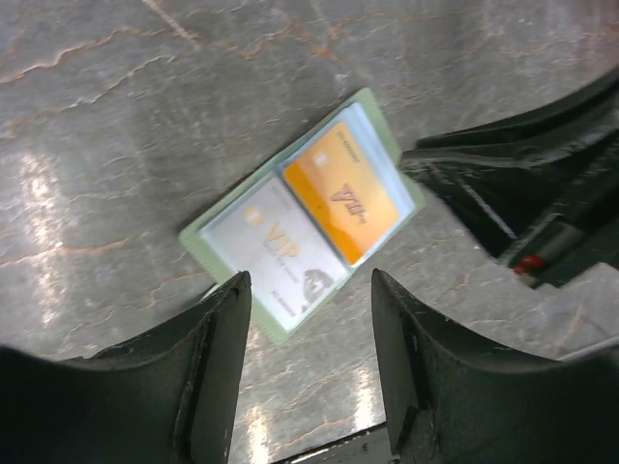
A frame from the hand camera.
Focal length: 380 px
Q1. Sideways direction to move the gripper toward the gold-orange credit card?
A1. right

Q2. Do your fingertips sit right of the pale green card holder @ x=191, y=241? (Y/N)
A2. Y

